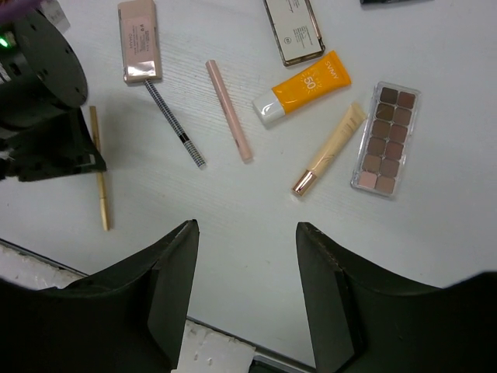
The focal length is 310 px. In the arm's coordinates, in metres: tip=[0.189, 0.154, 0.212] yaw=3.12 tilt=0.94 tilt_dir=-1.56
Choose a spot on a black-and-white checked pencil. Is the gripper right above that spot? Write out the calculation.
Black-and-white checked pencil: at (175, 124)
Where the gripper would land: (258, 218)
Offset right in the image ≈ -0.097 m
Offset up in the image ≈ 0.112 m
Image right, in the arm's axes = (cos(yaw), sin(yaw)) = (cos(3.12), sin(3.12)) = (-1.000, 0.022)
Image up, in the arm's axes = (-sin(yaw), cos(yaw)) = (-0.022, -1.000)
Move = offset right × image right + offset up × image up = -0.097 × (-1.000, 0.022) + 0.112 × (-0.022, -1.000) = (0.095, -0.114) m
Target = tip + move = (0.189, 0.154) + (0.095, -0.114) = (0.284, 0.040) m
Length of the move = √(0.095² + (-0.114)²) = 0.148 m
Lined up (within 0.02 m)? 0.148 ≥ 0.02, so no
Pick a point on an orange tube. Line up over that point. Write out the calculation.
Orange tube: at (307, 87)
Where the gripper would land: (258, 218)
Offset right in the image ≈ 0.059 m
Offset up in the image ≈ 0.149 m
Image right, in the arm's axes = (cos(yaw), sin(yaw)) = (cos(3.12), sin(3.12)) = (-1.000, 0.022)
Image up, in the arm's axes = (-sin(yaw), cos(yaw)) = (-0.022, -1.000)
Move = offset right × image right + offset up × image up = 0.059 × (-1.000, 0.022) + 0.149 × (-0.022, -1.000) = (-0.062, -0.148) m
Target = tip + move = (0.189, 0.154) + (-0.062, -0.148) = (0.127, 0.006) m
Length of the move = √((-0.062)² + (-0.148)²) = 0.160 m
Lined up before the move (within 0.02 m)? 0.160 ≥ 0.02, so no
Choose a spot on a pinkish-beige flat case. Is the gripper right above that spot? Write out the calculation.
Pinkish-beige flat case: at (140, 41)
Where the gripper would land: (258, 218)
Offset right in the image ≈ -0.143 m
Offset up in the image ≈ 0.218 m
Image right, in the arm's axes = (cos(yaw), sin(yaw)) = (cos(3.12), sin(3.12)) = (-1.000, 0.022)
Image up, in the arm's axes = (-sin(yaw), cos(yaw)) = (-0.022, -1.000)
Move = offset right × image right + offset up × image up = -0.143 × (-1.000, 0.022) + 0.218 × (-0.022, -1.000) = (0.138, -0.221) m
Target = tip + move = (0.189, 0.154) + (0.138, -0.221) = (0.327, -0.067) m
Length of the move = √(0.138² + (-0.221)²) = 0.261 m
Lined up (within 0.02 m)? 0.261 ≥ 0.02, so no
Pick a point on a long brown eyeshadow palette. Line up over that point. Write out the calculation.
Long brown eyeshadow palette: at (384, 138)
Where the gripper would land: (258, 218)
Offset right in the image ≈ 0.147 m
Offset up in the image ≈ 0.090 m
Image right, in the arm's axes = (cos(yaw), sin(yaw)) = (cos(3.12), sin(3.12)) = (-1.000, 0.022)
Image up, in the arm's axes = (-sin(yaw), cos(yaw)) = (-0.022, -1.000)
Move = offset right × image right + offset up × image up = 0.147 × (-1.000, 0.022) + 0.090 × (-0.022, -1.000) = (-0.149, -0.087) m
Target = tip + move = (0.189, 0.154) + (-0.149, -0.087) = (0.040, 0.067) m
Length of the move = √((-0.149)² + (-0.087)²) = 0.173 m
Lined up before the move (within 0.02 m)? 0.173 ≥ 0.02, so no
